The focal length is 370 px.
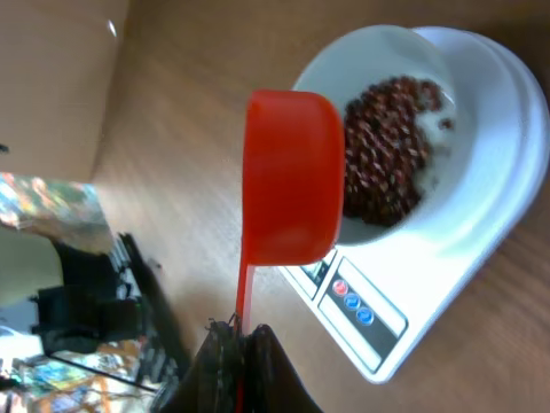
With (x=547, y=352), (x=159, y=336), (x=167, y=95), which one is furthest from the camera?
(x=167, y=95)

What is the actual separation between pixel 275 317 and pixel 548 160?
0.839 ft

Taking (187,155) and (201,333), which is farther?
(187,155)

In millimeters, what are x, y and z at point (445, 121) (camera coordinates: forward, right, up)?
(212, 94, 47)

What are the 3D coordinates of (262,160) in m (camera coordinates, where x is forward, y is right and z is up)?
(0.096, -0.003, 0.012)

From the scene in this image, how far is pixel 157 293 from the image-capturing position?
586mm

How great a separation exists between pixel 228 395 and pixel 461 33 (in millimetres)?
228

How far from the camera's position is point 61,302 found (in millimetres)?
472

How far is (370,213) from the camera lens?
0.24 m

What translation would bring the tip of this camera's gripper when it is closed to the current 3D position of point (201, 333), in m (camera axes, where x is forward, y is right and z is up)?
(0.380, -0.089, -0.129)

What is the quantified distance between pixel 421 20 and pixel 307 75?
0.11 meters

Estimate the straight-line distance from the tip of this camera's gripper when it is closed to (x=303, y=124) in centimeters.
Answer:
5.8

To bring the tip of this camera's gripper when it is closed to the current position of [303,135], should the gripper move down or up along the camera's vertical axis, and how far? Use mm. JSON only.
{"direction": "up", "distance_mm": 53}

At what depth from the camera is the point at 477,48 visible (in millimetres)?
206

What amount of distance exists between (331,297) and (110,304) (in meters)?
0.37

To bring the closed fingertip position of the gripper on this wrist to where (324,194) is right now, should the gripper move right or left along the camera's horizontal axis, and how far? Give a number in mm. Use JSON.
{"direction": "right", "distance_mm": 20}

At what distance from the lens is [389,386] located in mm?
272

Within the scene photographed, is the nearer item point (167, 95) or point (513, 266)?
point (513, 266)

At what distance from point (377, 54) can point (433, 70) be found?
0.03 meters

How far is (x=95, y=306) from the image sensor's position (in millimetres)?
507

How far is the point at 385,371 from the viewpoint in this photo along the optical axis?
257mm

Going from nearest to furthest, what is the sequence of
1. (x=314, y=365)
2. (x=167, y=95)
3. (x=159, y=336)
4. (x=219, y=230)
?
(x=314, y=365), (x=219, y=230), (x=159, y=336), (x=167, y=95)

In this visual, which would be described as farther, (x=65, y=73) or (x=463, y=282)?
(x=65, y=73)

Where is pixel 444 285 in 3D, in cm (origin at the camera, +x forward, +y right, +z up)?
(22.7, 10.0, -4.6)

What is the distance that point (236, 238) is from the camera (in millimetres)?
433

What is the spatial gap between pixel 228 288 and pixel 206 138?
205mm

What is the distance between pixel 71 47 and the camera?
31.95 inches
